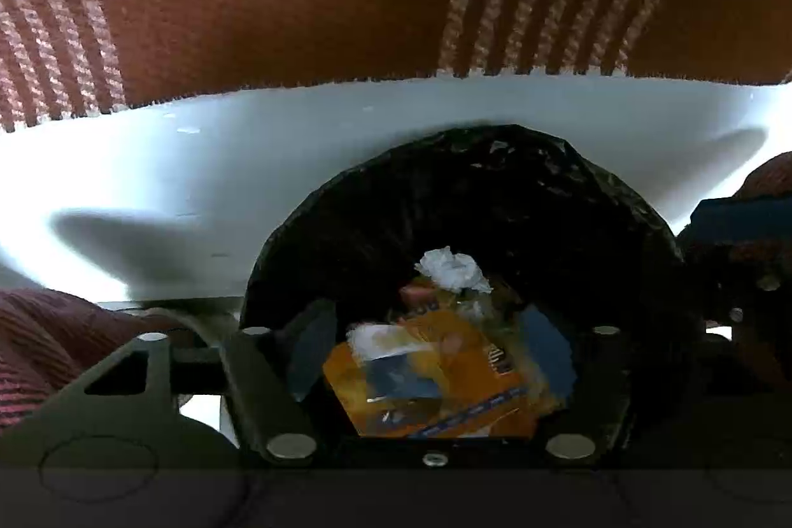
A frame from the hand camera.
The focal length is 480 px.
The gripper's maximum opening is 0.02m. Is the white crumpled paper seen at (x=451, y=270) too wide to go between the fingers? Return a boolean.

true

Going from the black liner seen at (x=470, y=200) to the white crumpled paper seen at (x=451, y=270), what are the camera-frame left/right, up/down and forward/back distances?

0.013m left, 0.054m down, 0.025m forward

